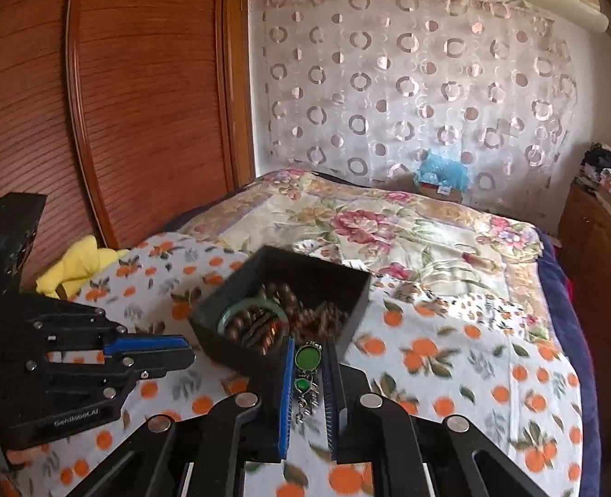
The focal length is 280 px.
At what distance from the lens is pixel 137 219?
0.916 meters

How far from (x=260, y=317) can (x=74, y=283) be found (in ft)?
1.894

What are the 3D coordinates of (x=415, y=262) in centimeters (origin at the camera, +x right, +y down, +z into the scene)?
(35.5, 4.1, 86.0)

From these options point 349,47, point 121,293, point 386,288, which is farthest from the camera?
point 349,47

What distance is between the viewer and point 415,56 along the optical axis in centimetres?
143.4

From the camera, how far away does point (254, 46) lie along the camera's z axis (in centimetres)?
181.9

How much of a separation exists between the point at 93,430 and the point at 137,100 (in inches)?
39.39

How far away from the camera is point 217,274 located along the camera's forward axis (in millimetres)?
366

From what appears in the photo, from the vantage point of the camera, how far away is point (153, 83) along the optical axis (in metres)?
0.799

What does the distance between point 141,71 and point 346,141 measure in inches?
59.88

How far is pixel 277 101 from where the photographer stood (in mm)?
2017

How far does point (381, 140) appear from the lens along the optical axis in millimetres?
1852

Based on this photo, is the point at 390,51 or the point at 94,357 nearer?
the point at 94,357

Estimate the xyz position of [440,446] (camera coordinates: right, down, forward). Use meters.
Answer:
(0.038, 0.054, 0.057)

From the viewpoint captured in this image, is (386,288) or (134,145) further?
(134,145)

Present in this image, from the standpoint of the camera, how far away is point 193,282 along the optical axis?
1.160 ft

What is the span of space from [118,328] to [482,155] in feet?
6.727
